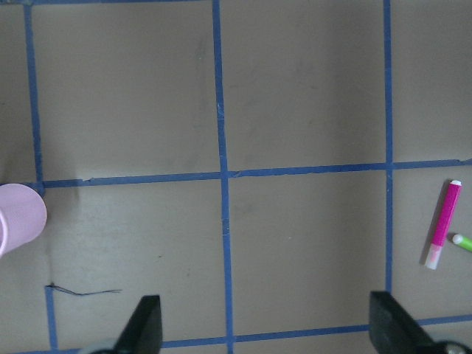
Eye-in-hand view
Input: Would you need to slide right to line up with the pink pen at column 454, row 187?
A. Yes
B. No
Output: A
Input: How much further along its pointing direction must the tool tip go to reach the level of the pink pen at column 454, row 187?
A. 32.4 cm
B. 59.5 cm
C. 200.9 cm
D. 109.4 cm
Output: A
